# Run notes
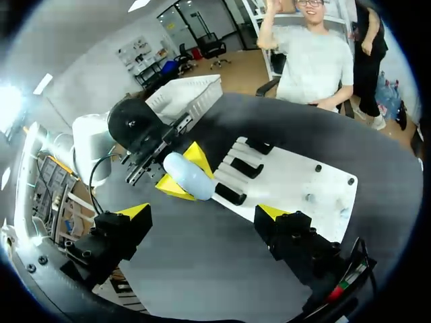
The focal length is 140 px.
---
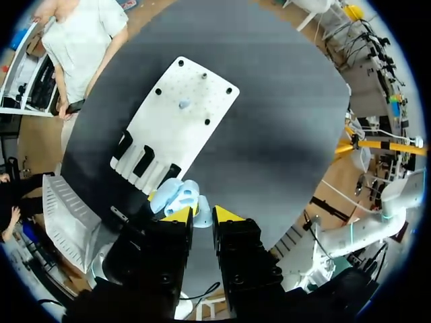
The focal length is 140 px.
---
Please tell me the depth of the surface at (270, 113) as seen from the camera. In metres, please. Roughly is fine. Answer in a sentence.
The surface at (270, 113) has a depth from the camera of 0.3 m.
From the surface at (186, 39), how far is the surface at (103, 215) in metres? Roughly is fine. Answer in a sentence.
distance from the surface at (186, 39) to the surface at (103, 215) is roughly 0.5 m
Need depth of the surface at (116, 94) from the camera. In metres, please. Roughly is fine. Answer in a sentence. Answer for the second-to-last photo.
Seen from the camera, the surface at (116, 94) lies at a depth of 3.2 m.
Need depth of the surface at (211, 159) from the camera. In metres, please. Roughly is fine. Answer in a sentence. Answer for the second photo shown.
Relative to the camera, the surface at (211, 159) sits at a depth of 0.3 m.
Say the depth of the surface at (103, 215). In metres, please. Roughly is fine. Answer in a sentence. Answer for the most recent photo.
The surface at (103, 215) appears at a camera distance of 0.3 m.
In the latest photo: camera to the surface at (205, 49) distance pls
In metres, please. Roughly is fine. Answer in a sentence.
The surface at (205, 49) lies at roughly 0.3 m from the camera.
